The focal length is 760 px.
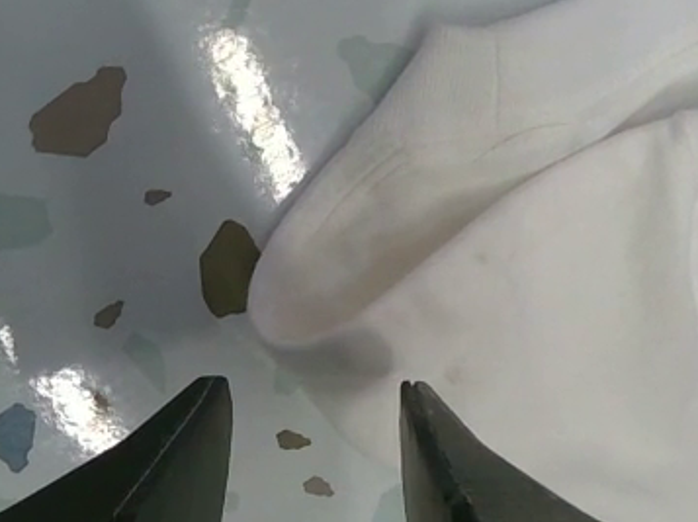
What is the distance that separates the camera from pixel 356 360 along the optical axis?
171mm

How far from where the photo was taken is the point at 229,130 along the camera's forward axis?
14.9 cm

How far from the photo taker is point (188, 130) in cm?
14.6

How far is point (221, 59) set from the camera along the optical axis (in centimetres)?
14.4

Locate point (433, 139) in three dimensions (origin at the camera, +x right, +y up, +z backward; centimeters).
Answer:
(1.7, 2.5, -15.6)

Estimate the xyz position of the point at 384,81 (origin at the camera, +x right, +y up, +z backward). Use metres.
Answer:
(0.007, 0.037, -0.156)

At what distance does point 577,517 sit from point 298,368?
9.5cm

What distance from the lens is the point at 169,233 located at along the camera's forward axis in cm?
15.2

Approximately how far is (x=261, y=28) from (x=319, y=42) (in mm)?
12

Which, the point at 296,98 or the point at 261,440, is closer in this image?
the point at 296,98

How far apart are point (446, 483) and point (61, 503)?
4.4 cm

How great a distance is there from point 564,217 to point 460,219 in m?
0.026

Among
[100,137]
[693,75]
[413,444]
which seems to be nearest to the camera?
[413,444]

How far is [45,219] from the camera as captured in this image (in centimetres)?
14.3

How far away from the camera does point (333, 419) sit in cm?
18.0

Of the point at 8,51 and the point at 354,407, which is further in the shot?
the point at 354,407

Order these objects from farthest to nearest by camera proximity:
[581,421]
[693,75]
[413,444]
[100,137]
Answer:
1. [581,421]
2. [693,75]
3. [100,137]
4. [413,444]

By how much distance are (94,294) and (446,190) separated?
0.247 feet

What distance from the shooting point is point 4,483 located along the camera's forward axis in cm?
15.9

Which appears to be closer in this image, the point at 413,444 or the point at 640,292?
the point at 413,444

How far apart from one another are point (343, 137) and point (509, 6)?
0.045 m

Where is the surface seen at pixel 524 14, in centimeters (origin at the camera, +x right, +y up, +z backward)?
(3.6, 5.1, -15.6)

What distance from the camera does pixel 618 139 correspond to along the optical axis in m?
0.172
